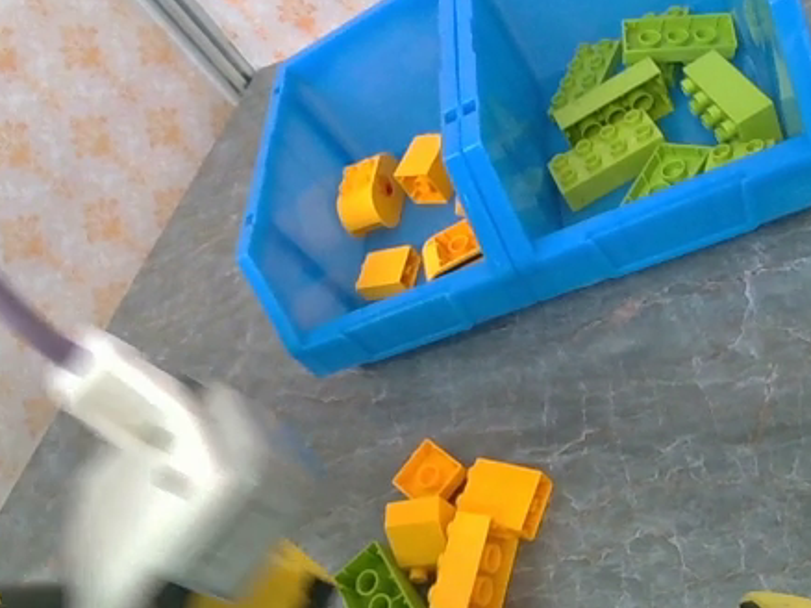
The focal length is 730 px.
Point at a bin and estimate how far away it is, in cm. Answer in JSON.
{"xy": [378, 314], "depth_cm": 42.1}
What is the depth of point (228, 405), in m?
0.19
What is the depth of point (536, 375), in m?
0.40
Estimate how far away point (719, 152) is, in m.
0.38
